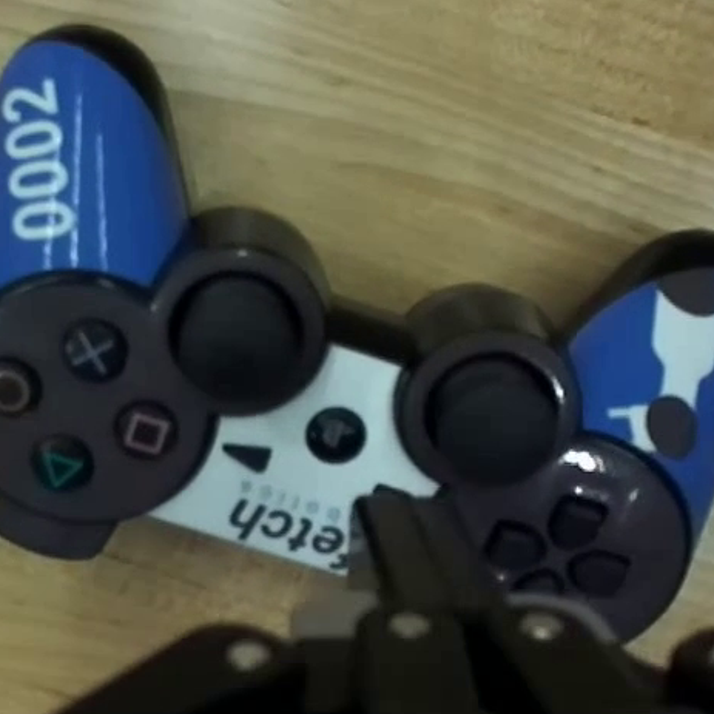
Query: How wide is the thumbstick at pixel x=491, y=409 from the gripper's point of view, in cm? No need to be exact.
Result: Around 2 cm across.
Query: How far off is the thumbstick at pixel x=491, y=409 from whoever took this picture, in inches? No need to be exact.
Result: 7 in.
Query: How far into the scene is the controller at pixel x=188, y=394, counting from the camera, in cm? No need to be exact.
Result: About 20 cm.
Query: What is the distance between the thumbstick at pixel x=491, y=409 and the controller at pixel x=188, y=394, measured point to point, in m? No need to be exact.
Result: roughly 0.05 m
